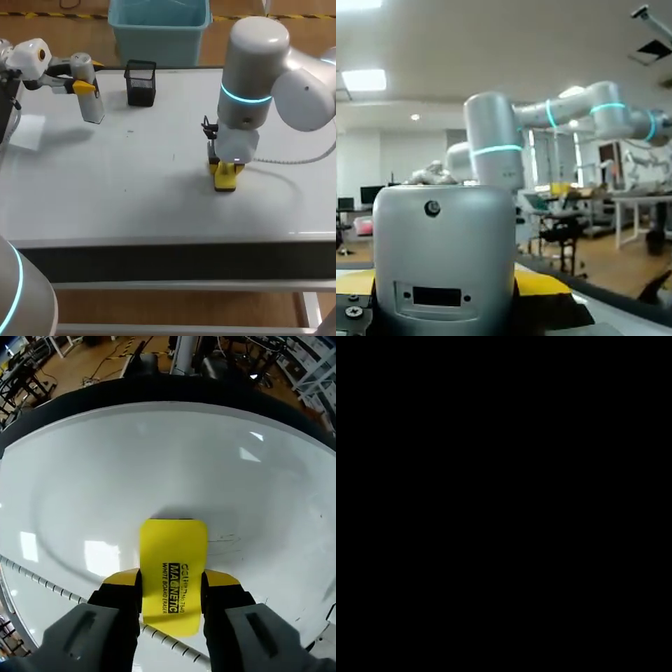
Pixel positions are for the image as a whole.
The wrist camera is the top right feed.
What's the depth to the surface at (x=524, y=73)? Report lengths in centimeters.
Estimated at 341.9 centimeters.

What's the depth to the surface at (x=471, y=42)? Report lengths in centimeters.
Estimated at 249.5 centimeters.

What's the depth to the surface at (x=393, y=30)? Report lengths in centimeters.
Estimated at 198.2 centimeters.

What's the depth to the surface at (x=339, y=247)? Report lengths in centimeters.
Estimated at 335.3 centimeters.

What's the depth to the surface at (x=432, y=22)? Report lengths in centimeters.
Estimated at 201.3 centimeters.

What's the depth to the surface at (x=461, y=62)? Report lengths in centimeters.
Estimated at 291.1 centimeters.

